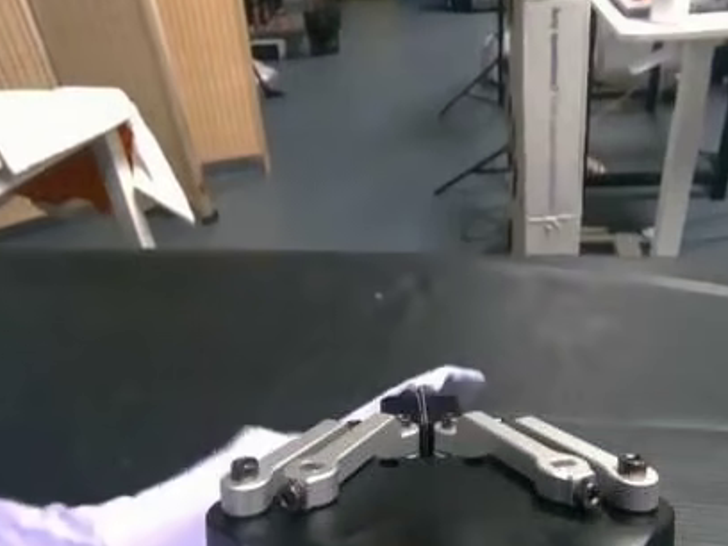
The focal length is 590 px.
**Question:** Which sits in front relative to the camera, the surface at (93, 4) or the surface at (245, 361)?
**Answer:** The surface at (245, 361).

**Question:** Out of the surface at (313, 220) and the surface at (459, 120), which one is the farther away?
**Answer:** The surface at (459, 120).

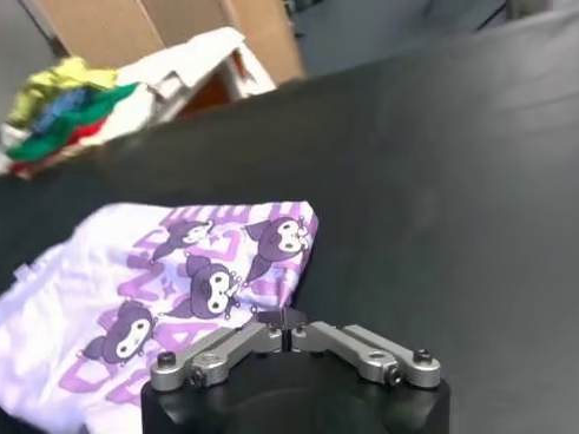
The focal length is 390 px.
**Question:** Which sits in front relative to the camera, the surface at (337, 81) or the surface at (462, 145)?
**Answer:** The surface at (462, 145).

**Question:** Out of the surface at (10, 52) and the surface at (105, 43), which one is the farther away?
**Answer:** The surface at (10, 52).

